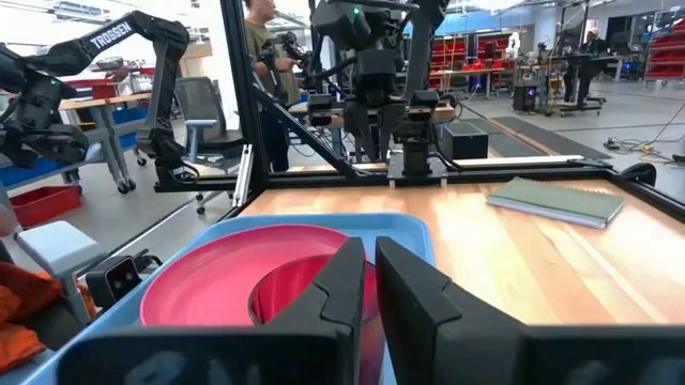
From where the camera stands, is the spot at (241, 244) or the spot at (120, 169) closer? Answer: the spot at (241, 244)
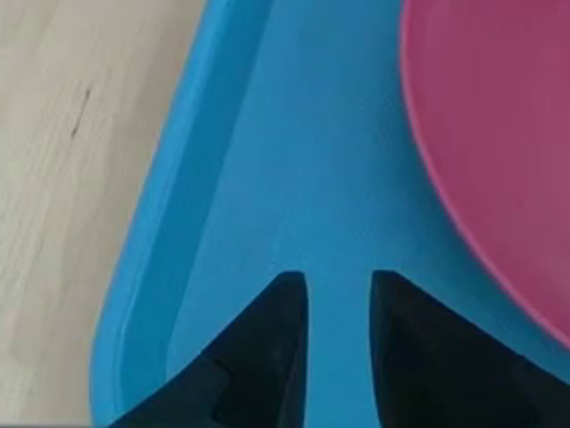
From where the camera stands, is the spot at (408, 110) or the spot at (327, 33) closer? Answer: the spot at (408, 110)
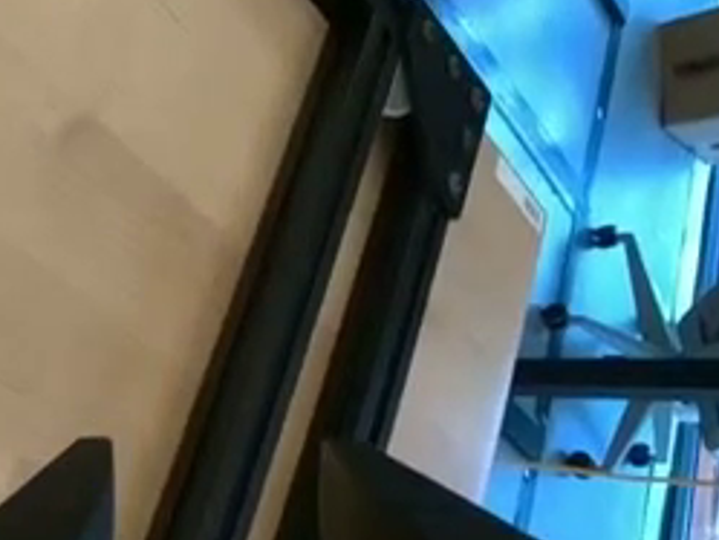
From where the camera stands, is the spot at (252, 7) or the spot at (36, 319) closer? Answer: the spot at (36, 319)
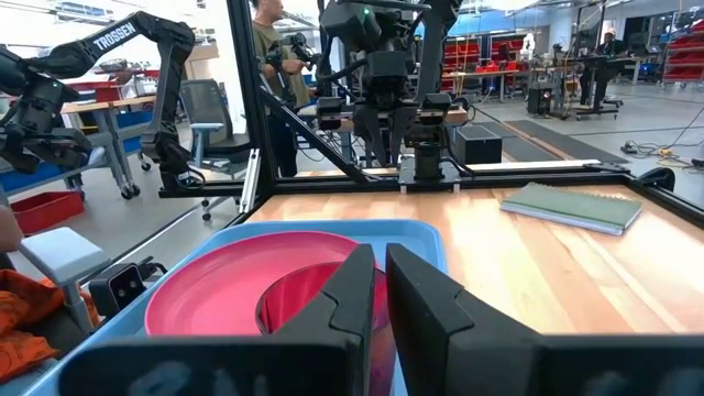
From where the camera stands, is the spot at (537, 240) or the spot at (671, 327) closer? Answer: the spot at (671, 327)
